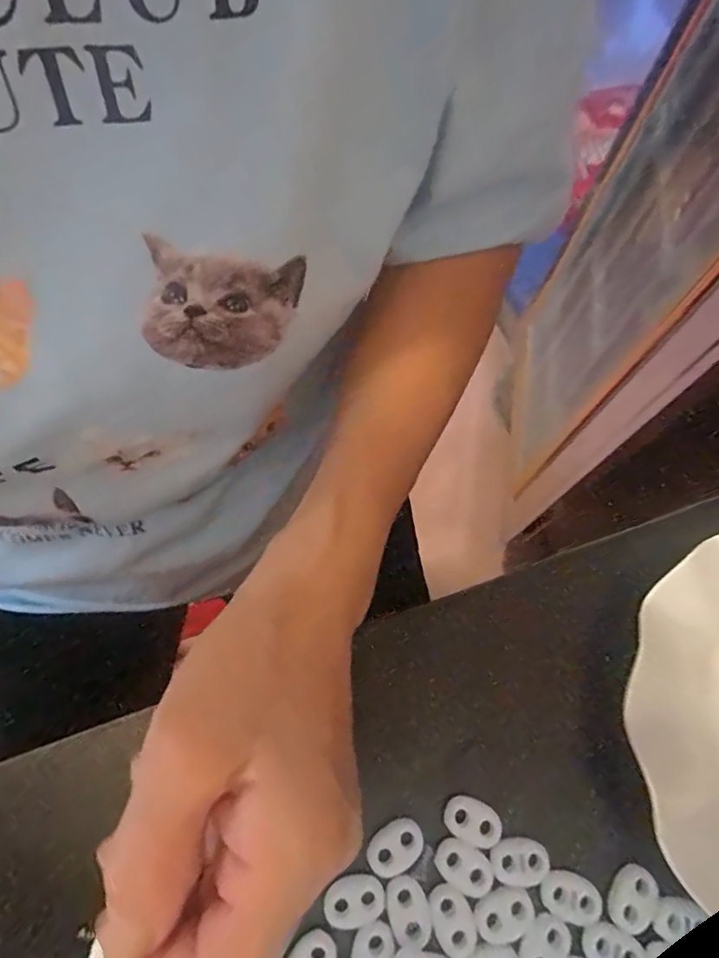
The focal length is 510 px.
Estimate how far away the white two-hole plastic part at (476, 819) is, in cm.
20.1
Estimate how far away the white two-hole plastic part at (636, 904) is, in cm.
19.5
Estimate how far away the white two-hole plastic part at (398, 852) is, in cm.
19.7
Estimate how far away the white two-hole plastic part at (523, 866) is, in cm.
19.7
